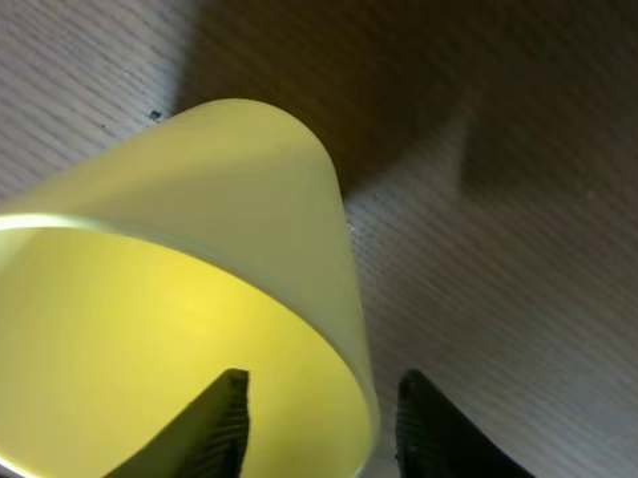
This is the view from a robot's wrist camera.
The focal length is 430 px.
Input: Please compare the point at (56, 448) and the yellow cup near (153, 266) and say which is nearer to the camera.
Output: It looks like the point at (56, 448) is nearer.
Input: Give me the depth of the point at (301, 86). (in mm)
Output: Roughly 121 millimetres.
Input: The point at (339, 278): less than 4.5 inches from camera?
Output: Yes.
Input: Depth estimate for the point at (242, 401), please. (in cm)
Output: Approximately 8.9 centimetres.
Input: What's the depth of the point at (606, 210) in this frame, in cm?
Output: Its depth is about 13.4 centimetres.
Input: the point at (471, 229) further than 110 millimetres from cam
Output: Yes.
